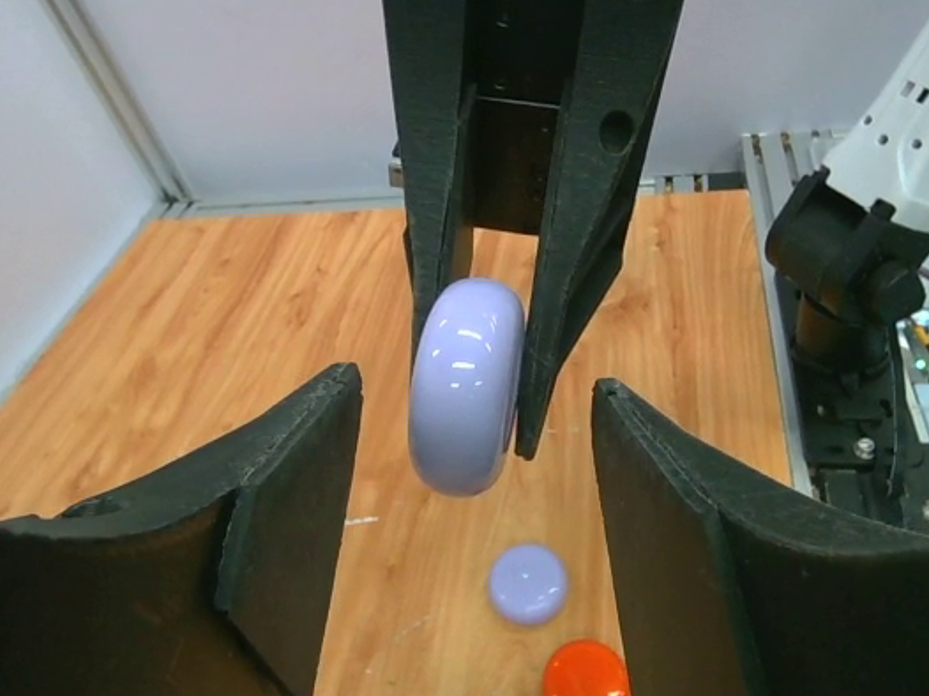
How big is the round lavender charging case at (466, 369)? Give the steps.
True size ≈ 4.7 cm
Edge pixels: (451, 495), (477, 279)
Apparent size = √((477 - 451)² + (495 - 279)²) = 218 px
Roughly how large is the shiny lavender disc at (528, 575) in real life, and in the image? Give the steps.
True size ≈ 4.6 cm
Edge pixels: (528, 544), (528, 624)
Apparent size = 624 - 544 = 80 px
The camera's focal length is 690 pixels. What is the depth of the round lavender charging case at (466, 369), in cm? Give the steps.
Distance = focal length · true size / apparent size = 690 · 4.7 / 218 = 14.9 cm
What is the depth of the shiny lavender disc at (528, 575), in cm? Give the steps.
Distance = focal length · true size / apparent size = 690 · 4.6 / 80 = 39.7 cm
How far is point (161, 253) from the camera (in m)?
0.81
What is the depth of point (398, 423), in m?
0.56
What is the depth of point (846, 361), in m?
0.47
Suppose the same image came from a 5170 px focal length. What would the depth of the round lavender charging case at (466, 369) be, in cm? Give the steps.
Distance = focal length · true size / apparent size = 5170 · 4.7 / 218 = 111.5 cm
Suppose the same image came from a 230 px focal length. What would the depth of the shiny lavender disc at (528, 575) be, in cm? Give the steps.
Distance = focal length · true size / apparent size = 230 · 4.6 / 80 = 13.2 cm
